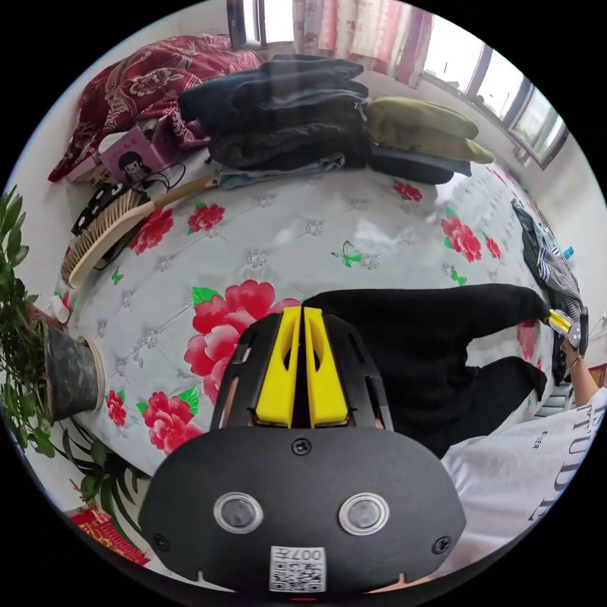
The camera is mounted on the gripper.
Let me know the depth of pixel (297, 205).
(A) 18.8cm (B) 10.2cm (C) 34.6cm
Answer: (C) 34.6cm
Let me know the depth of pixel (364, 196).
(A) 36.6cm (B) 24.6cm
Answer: (A) 36.6cm
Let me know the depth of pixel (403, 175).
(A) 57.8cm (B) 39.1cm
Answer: (B) 39.1cm
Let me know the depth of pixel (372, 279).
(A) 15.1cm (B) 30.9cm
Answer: (B) 30.9cm
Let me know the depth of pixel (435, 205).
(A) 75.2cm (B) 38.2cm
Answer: (B) 38.2cm
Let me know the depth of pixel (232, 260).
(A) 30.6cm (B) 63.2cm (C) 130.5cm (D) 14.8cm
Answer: (A) 30.6cm
